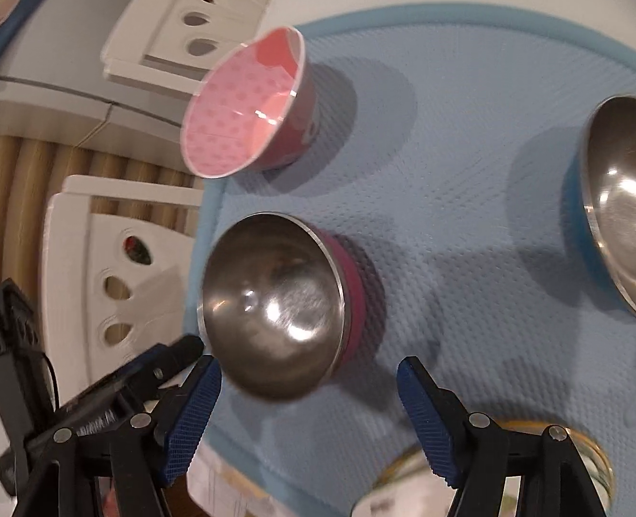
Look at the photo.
Q: Need the farther of the spot at 67,217 and the spot at 265,508 from the camera.
A: spot at 67,217
Q: Need the farther of the spot at 384,508 and the spot at 215,425 from the camera.
A: spot at 215,425
Q: Need the farther of the spot at 376,170 and the spot at 92,136 from the camera.
A: spot at 92,136
